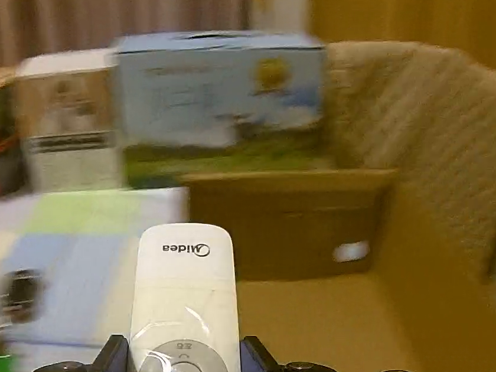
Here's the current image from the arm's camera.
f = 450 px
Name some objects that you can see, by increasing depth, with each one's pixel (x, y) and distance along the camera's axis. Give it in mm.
- small black object: [20, 302]; 427 mm
- white box: [63, 104]; 555 mm
- blue box: [224, 101]; 556 mm

